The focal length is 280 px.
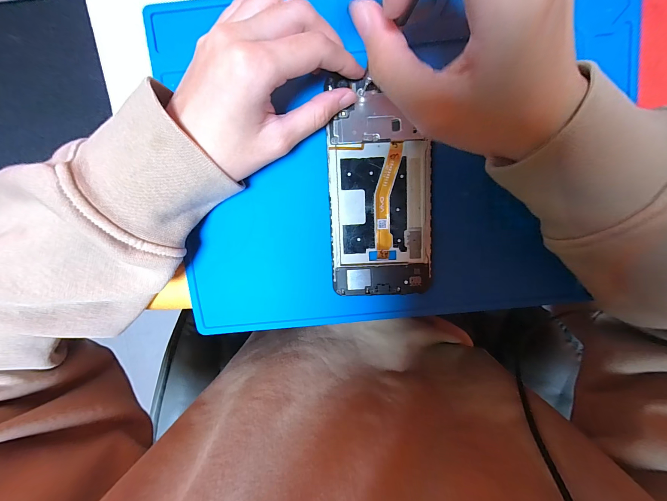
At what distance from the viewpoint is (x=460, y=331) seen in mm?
436

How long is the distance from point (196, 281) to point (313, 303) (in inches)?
3.49

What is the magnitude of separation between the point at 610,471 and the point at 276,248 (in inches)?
10.93

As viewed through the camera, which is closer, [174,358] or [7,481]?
[7,481]

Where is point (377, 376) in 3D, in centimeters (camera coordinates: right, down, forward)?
(5.3, 15.0, 33.5)

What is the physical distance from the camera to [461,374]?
0.336 metres

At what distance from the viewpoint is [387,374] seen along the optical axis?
0.343 metres

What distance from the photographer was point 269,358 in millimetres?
274

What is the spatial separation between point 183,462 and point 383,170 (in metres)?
0.249

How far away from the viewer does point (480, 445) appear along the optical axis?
246mm

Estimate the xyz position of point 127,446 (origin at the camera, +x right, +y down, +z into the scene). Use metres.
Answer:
(-0.168, 0.159, 0.228)

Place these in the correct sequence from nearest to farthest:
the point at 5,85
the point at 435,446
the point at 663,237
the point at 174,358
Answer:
the point at 663,237 → the point at 5,85 → the point at 435,446 → the point at 174,358

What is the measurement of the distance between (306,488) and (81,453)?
163mm

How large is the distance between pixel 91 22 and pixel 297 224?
191mm

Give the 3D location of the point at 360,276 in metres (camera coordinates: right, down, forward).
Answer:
(0.019, 0.019, 0.201)

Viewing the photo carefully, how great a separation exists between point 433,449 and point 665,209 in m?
0.239

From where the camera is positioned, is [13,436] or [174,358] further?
[174,358]

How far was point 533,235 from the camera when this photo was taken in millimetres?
192

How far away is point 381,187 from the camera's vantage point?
0.196 metres

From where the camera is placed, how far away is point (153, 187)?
15.3 cm

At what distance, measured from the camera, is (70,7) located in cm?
18.6

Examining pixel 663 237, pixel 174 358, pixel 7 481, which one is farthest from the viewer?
pixel 174 358

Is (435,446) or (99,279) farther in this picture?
(435,446)
